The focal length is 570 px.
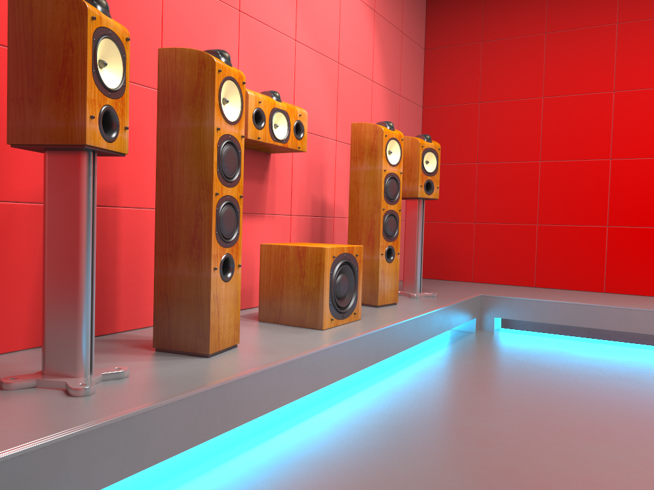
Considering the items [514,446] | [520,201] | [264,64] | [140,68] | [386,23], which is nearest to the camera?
[514,446]

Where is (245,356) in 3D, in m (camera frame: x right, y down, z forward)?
(-0.28, 0.38, 1.93)

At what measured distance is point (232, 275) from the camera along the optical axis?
78.8 inches

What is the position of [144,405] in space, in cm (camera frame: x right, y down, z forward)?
(-45, 39, 139)

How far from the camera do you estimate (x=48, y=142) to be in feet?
4.76

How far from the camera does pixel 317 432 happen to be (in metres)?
1.92

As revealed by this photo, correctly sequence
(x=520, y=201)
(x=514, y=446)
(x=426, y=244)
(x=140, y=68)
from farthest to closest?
(x=426, y=244), (x=520, y=201), (x=140, y=68), (x=514, y=446)

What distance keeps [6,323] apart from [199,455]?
0.79m

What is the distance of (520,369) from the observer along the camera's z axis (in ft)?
9.40

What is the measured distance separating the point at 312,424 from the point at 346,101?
2.39 metres

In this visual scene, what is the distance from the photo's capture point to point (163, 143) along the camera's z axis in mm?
1932

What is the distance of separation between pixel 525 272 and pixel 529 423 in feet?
8.69

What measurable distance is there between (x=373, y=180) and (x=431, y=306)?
2.62 ft

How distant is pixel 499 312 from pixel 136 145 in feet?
8.67

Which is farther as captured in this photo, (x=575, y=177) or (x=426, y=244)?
(x=426, y=244)

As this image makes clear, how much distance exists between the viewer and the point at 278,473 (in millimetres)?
1605

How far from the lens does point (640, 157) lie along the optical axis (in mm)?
4114

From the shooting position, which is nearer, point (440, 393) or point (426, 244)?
point (440, 393)

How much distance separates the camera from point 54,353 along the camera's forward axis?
1.55m

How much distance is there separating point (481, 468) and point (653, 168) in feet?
10.8

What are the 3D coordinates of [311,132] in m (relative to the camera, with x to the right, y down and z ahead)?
(-0.09, -0.68, 3.42)

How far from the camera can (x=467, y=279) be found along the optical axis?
15.7 ft

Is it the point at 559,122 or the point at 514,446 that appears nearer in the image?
the point at 514,446
